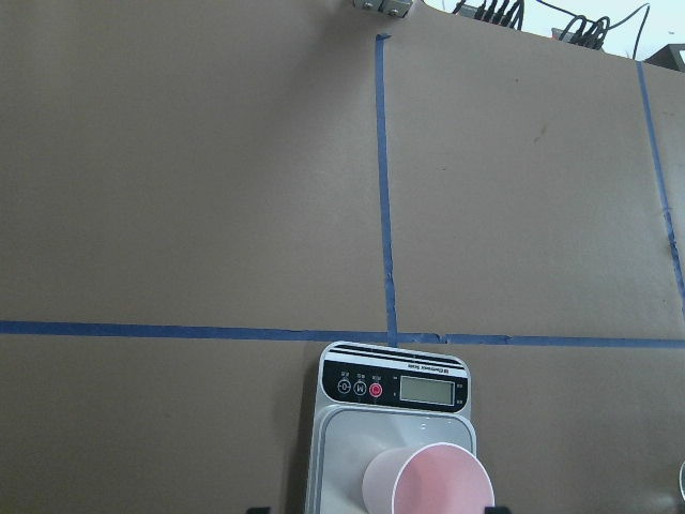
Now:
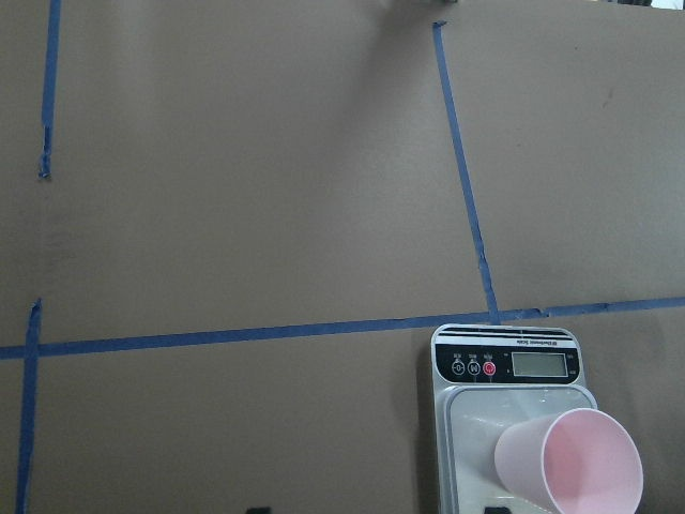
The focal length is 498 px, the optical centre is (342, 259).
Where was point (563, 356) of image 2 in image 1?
[453, 384]
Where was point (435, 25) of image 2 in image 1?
[378, 37]
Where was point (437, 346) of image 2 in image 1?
[326, 362]
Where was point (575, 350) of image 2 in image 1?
[465, 380]
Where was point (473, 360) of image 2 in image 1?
[361, 380]
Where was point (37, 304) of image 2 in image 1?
out of view
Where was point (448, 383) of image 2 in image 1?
[331, 401]
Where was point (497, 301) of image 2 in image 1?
[397, 322]
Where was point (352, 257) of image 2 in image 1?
[254, 262]
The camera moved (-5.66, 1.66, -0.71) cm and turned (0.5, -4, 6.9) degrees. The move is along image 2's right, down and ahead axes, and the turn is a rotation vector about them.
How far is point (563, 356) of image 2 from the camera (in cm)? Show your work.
Match in image 1: (453, 384)
Lens distortion: small
Without the rotation = (453, 384) rotated by (-0.5, 4, -6.9) degrees = (505, 374)
Disparity in x = 505 - 563 = -58 px
Pixels from centre = 505 - 342 = 163 px
Depth = (focal length · move right - pixels from centre · move ahead) / disparity = (498 · (-5.66) - 163 · (-0.71)) / (-58) = (-2818.68 - (-115.73)) / (-58) = -2702.95 / (-58) = 46.6 cm
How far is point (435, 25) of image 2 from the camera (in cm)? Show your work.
Match in image 1: (378, 37)
Lens distortion: small
Without the rotation = (378, 37) rotated by (-0.5, 4, -6.9) degrees = (386, 36)
Disparity in x = 386 - 435 = -49 px
Pixels from centre = 386 - 342 = 44 px
Depth = (focal length · move right - pixels from centre · move ahead) / disparity = (498 · (-5.66) - 44 · (-0.71)) / (-49) = (-2818.68 - (-31.24)) / (-49) = -2787.44 / (-49) = 56.9 cm
